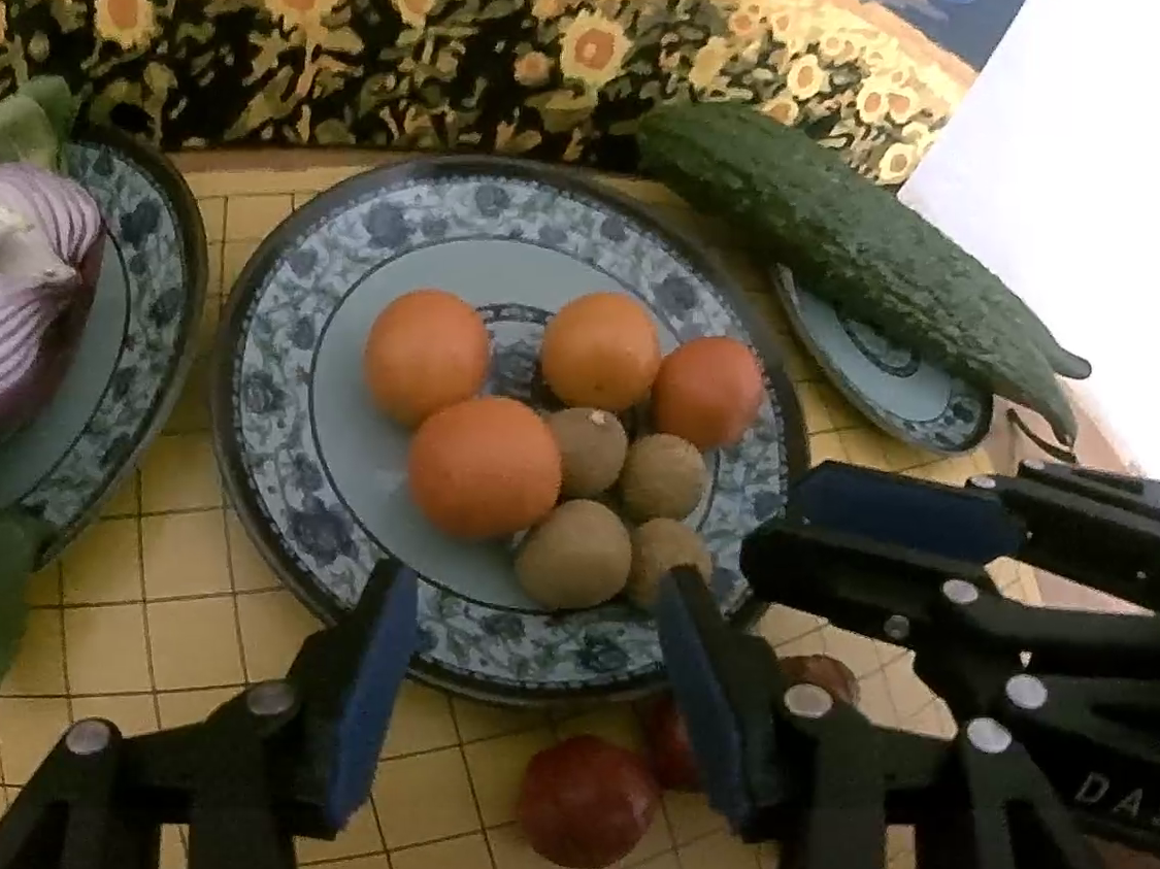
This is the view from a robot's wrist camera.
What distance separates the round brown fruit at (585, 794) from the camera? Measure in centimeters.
11 centimeters
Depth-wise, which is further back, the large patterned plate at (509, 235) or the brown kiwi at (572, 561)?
the large patterned plate
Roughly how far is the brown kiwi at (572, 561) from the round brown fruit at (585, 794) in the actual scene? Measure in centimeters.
5 centimeters
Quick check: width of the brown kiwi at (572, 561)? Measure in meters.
0.03 meters
